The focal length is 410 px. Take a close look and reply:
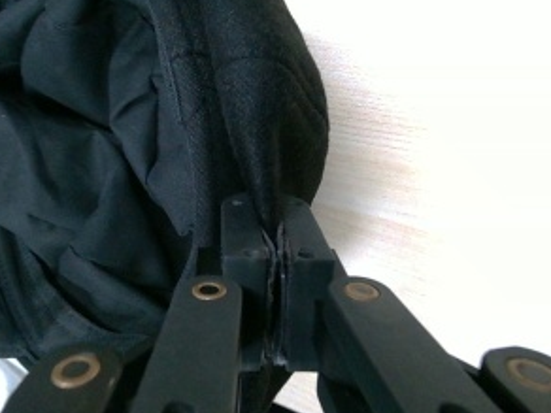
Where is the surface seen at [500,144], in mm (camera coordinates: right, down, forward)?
(89, -25, 173)

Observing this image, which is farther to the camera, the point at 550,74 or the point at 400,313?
the point at 550,74

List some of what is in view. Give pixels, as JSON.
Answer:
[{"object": "cap", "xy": [110, 144]}]

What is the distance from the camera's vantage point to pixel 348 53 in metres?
0.185

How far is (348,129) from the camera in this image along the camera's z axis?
7.48 inches

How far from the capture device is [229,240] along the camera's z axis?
0.276 ft

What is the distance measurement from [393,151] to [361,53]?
4.5cm

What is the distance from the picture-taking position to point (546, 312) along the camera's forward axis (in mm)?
177

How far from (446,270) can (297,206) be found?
0.105 meters

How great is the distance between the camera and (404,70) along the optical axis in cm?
17.9

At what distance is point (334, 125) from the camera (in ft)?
0.628

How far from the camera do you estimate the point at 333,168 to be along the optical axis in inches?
7.66

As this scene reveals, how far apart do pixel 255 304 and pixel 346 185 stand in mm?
123

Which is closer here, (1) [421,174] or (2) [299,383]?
(1) [421,174]

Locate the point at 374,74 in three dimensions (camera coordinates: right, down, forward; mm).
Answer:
(42, -57, 183)

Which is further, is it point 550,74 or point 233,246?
point 550,74

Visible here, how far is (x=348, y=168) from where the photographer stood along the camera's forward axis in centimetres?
19.3

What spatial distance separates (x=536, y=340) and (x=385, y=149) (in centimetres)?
9.8
